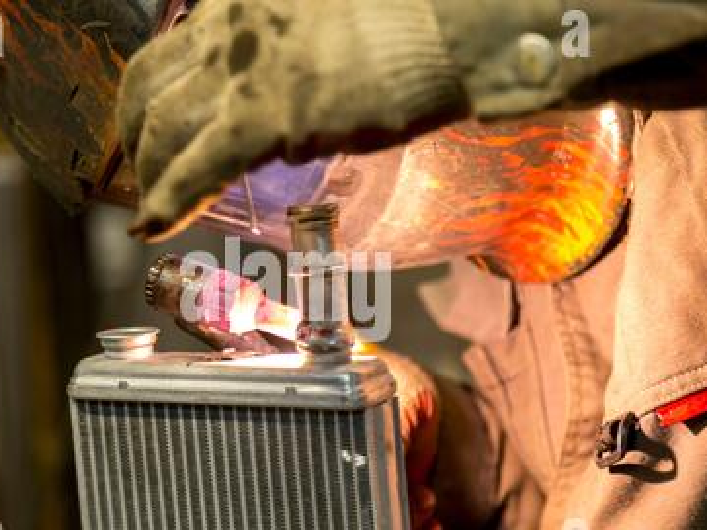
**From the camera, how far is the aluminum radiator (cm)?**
90.4 centimetres

